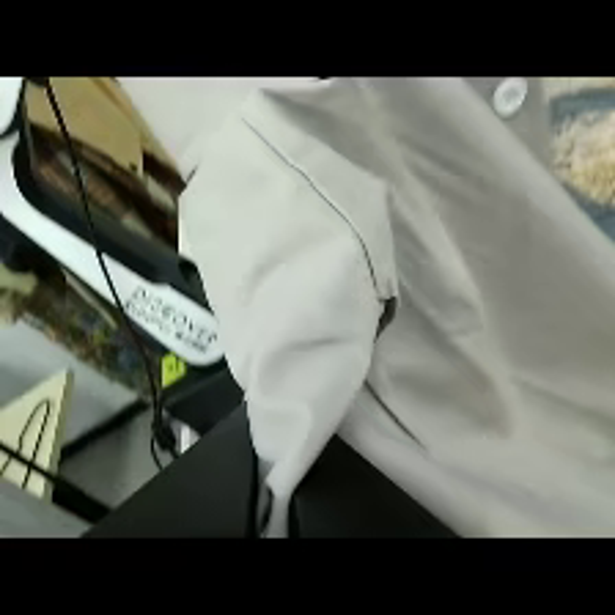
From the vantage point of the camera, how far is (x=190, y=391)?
64.8 centimetres

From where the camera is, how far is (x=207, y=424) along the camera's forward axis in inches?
27.24

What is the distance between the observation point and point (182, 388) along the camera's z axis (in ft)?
2.147
